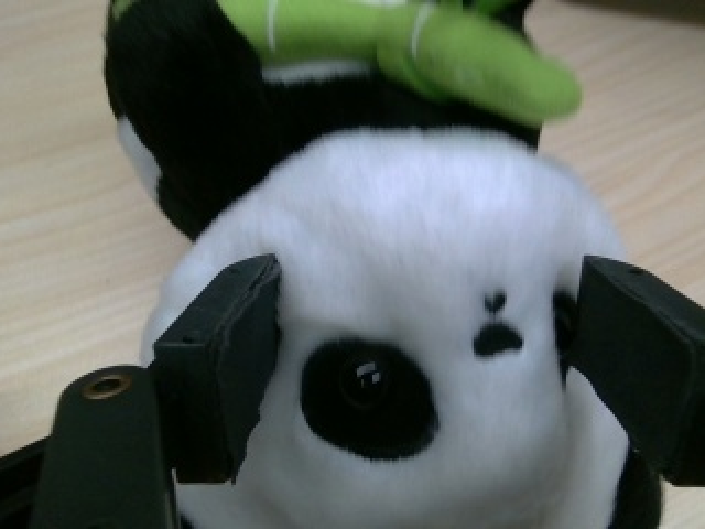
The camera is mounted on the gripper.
Estimate the distance from the camera to the surface at <648, 441>.
Roughly 2.8 inches
Estimate the distance from the camera to the surface at <294, 349>.
Roughly 3.9 inches
Estimate the distance from the camera to the surface at <402, 419>.
Roughly 3.8 inches
Estimate the distance from the camera to the surface at <450, 417>.
Roughly 3.7 inches
Estimate the distance from the camera to the surface at <677, 34>.
Roughly 11.2 inches
Estimate the distance from the camera to the surface at <283, 366>.
Roughly 3.9 inches
